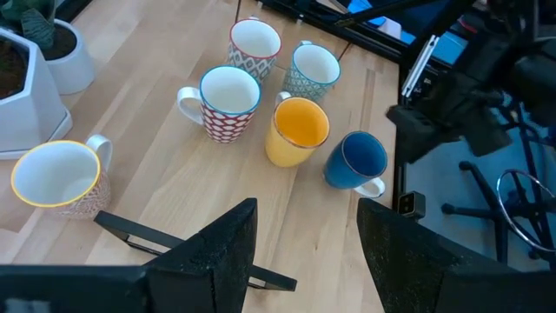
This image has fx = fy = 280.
Question: How far ahead along the tool axis is the white hexagonal pot seen at (36, 117) from the TCP? (Unit: inches)
Answer: 10.1 inches.

Question: Are my fingertips within 10 inches of the red-and-white mug seen at (255, 42)? (yes/no)
Answer: No.

Question: Looking at the image, does the blue mug seen at (358, 159) sit to the right of the end effector? (yes/no)
Answer: Yes.

